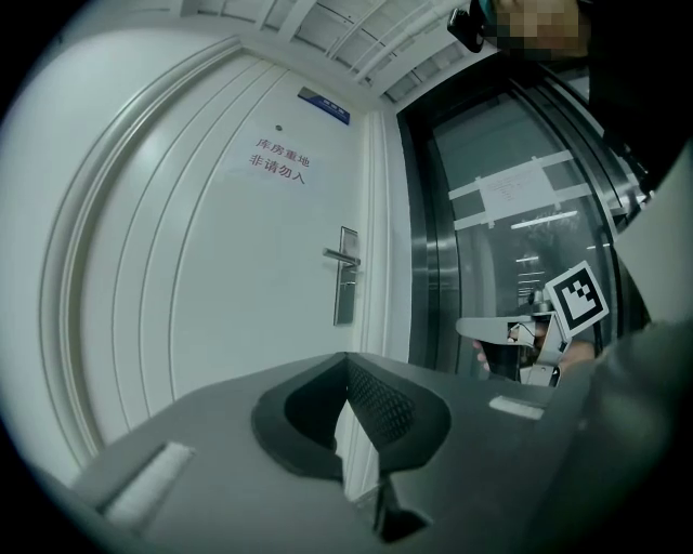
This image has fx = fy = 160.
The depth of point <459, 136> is 71.8 centimetres.
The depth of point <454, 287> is 67.2 centimetres.
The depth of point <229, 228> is 35.3 centimetres.
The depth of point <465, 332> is 18.5 centimetres.
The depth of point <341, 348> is 50.3 centimetres.
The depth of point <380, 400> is 7.0 centimetres.
